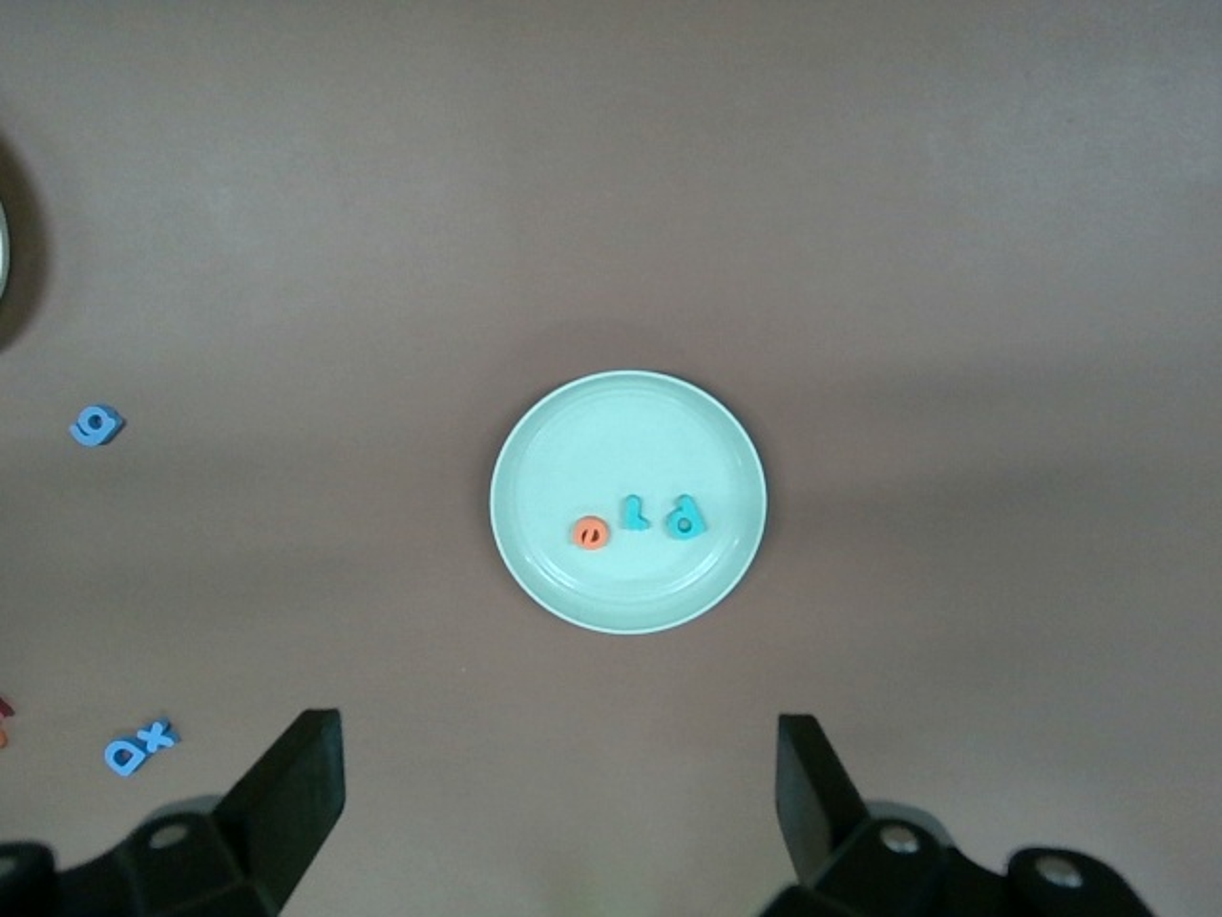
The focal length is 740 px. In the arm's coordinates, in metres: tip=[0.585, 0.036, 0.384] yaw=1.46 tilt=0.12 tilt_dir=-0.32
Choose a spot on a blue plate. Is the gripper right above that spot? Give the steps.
Blue plate: pixel (631, 449)
Spot straight below the gripper: (607, 424)
Error right in the image: about 0.017 m
Error up in the image: about -0.019 m
Image right, in the arm's axes = (cos(yaw), sin(yaw)) = (cos(1.46), sin(1.46)) = (0.111, 0.994)
Image up, in the arm's axes = (-sin(yaw), cos(yaw)) = (-0.994, 0.111)
Move = error right * image right + error up * image up = 0.017 * (0.111, 0.994) + (-0.019) * (-0.994, 0.111) = (0.021, 0.015) m
New position = tip + move = (0.585, 0.036) + (0.021, 0.015) = (0.606, 0.051) m
Distance to move = sqrt(0.021^2 + 0.015^2) = 0.026 m
Lined up (within 0.02 m)? 0.026 >= 0.02, so no
